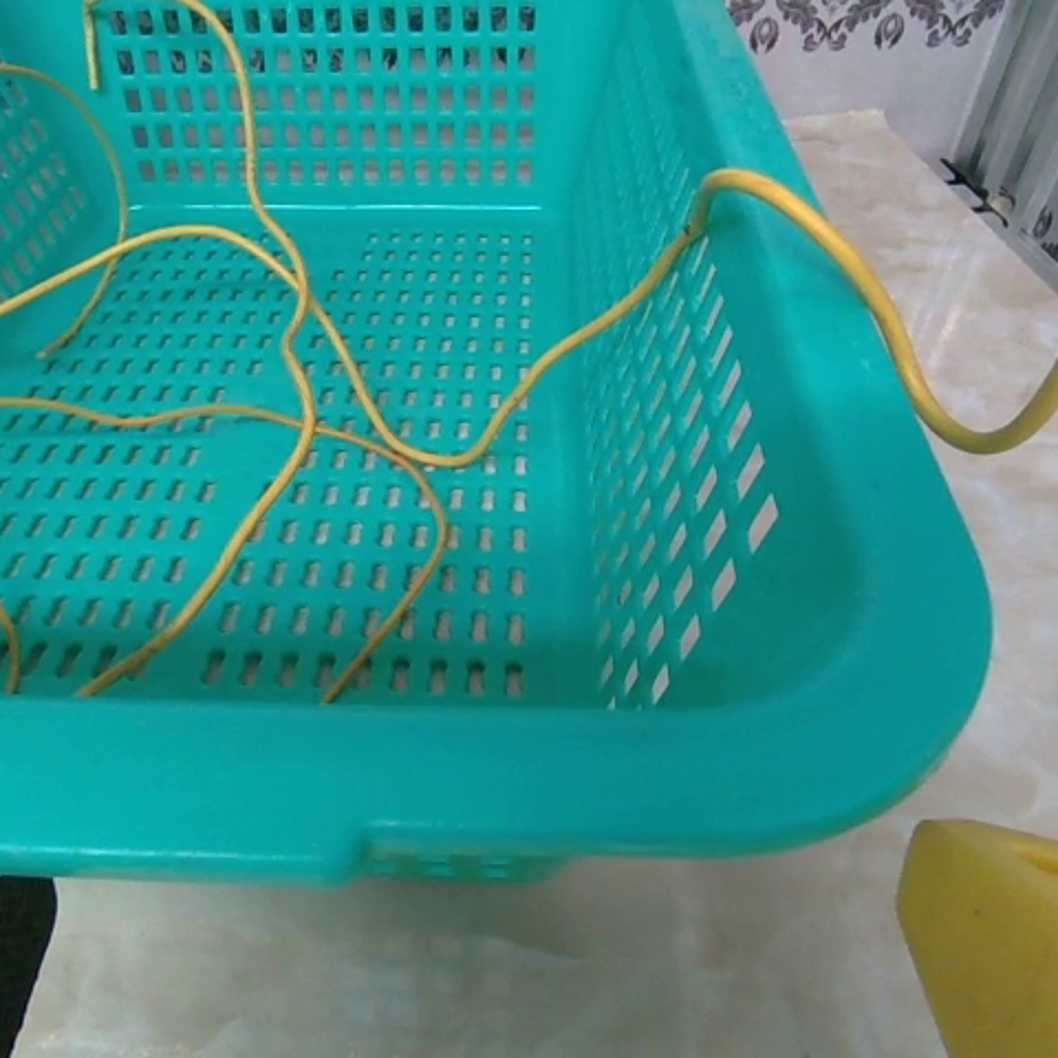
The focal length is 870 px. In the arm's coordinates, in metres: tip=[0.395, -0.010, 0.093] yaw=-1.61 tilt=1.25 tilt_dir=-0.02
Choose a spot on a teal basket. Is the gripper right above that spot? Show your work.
Teal basket: pixel (699, 629)
Where the gripper would land: (478, 865)
Gap right in the picture ≈ 0.034 m
Gap up in the picture ≈ 0.046 m
Picture right, in the arm's axes = (cos(yaw), sin(yaw)) = (cos(-1.61), sin(-1.61)) = (-0.039, -0.999)
Picture up, in the arm's axes = (-sin(yaw), cos(yaw)) = (0.999, -0.039)
Move = gap right × picture right + gap up × picture up = 0.034 × (-0.039, -0.999) + 0.046 × (0.999, -0.039) = (0.045, -0.036) m
Goal = tip + move = (0.395, -0.010) + (0.045, -0.036) = (0.440, -0.046) m
Distance to move = √(0.045² + (-0.036)²) = 0.058 m
Lined up (within 0.02 m)? 0.058 ≥ 0.02, so no
